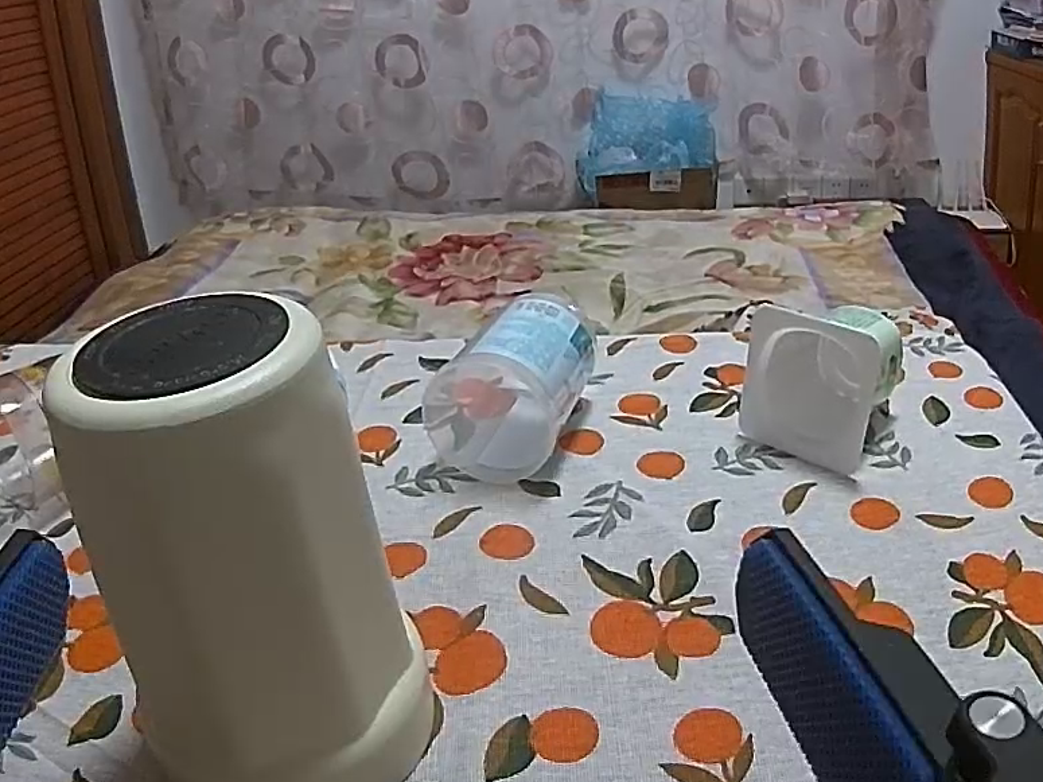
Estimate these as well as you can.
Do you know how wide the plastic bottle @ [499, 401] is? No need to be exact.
roughly 5 cm
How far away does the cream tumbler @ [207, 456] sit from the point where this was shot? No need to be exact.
roughly 16 cm
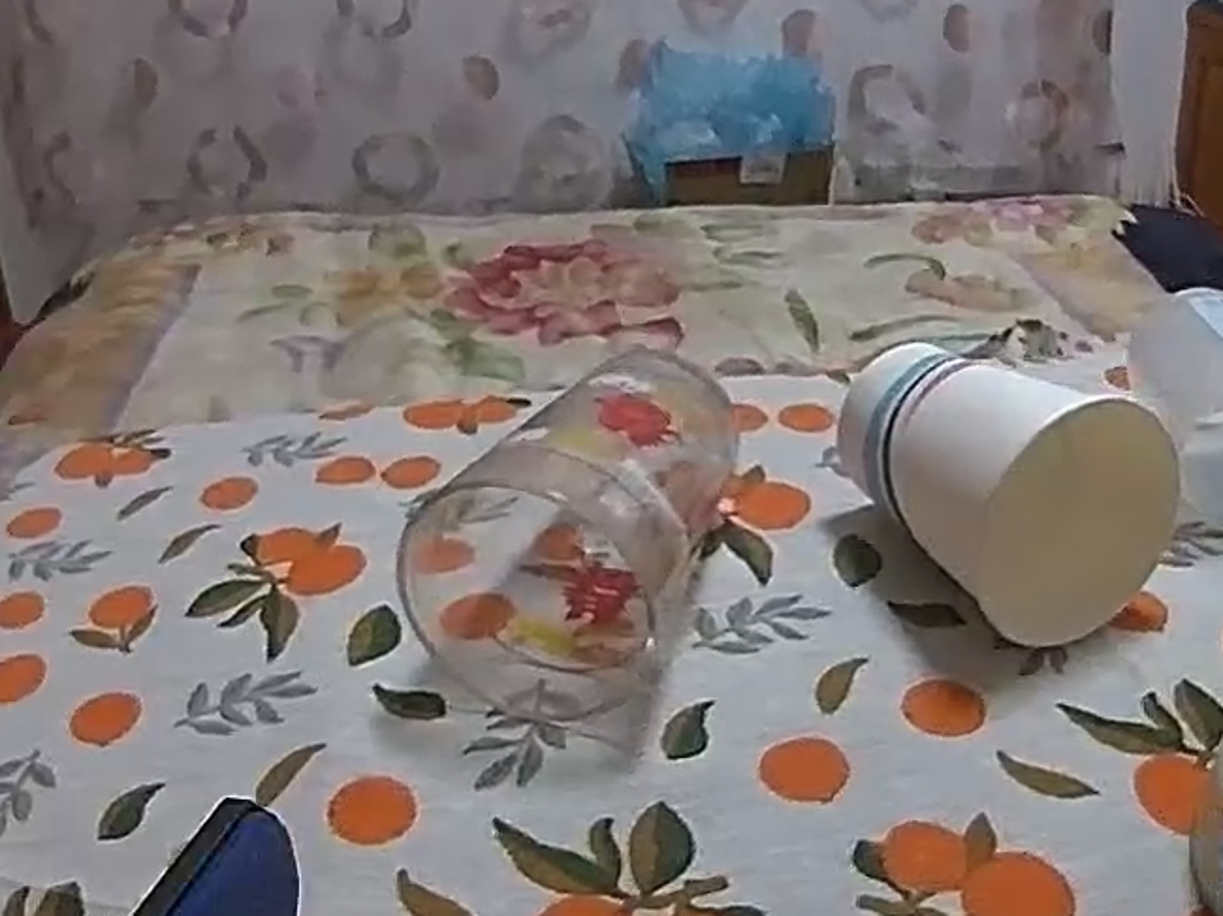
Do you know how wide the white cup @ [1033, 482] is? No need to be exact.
roughly 6 cm
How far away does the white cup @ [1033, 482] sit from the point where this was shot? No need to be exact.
roughly 28 cm
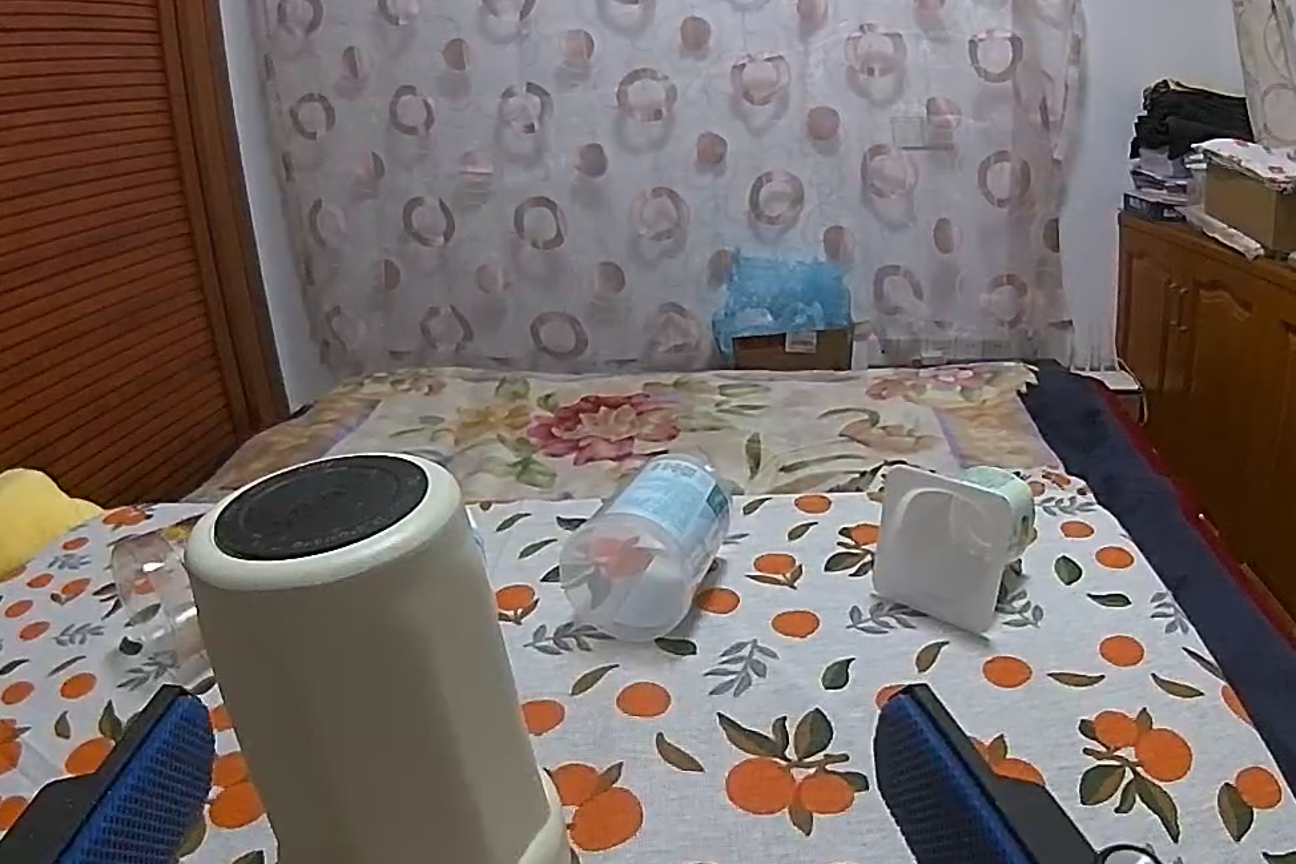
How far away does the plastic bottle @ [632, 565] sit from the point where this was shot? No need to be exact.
roughly 33 cm
